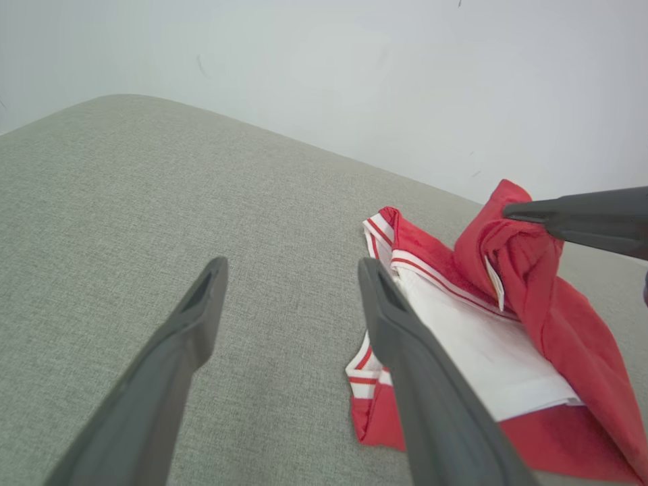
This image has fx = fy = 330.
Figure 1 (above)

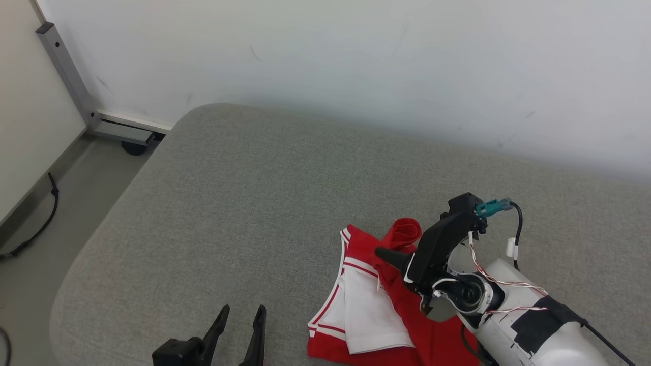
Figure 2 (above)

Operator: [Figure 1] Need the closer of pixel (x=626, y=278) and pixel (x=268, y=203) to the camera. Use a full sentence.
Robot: Comparing pixel (x=626, y=278) and pixel (x=268, y=203), the smaller distance from the camera belongs to pixel (x=268, y=203).
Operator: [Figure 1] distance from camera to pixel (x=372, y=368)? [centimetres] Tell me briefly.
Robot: Measured from the camera, pixel (x=372, y=368) is 20.6 cm away.
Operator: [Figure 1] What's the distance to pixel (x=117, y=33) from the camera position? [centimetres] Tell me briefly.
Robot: The camera is separated from pixel (x=117, y=33) by 52.5 cm.
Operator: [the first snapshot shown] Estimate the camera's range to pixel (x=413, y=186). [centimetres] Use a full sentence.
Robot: Seen from the camera, pixel (x=413, y=186) lies at a depth of 44.5 cm.
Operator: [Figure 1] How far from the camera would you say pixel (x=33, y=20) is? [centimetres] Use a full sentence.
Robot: Seen from the camera, pixel (x=33, y=20) lies at a depth of 50.8 cm.
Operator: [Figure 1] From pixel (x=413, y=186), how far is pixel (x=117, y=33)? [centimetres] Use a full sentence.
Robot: The segment joining pixel (x=413, y=186) and pixel (x=117, y=33) has a length of 57.1 cm.
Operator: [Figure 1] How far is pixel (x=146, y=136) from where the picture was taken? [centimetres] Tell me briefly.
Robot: The camera depth at pixel (x=146, y=136) is 33.1 cm.
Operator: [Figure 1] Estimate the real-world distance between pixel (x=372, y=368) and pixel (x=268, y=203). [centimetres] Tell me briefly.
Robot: The 3D distance between pixel (x=372, y=368) and pixel (x=268, y=203) comes to 16.4 cm.
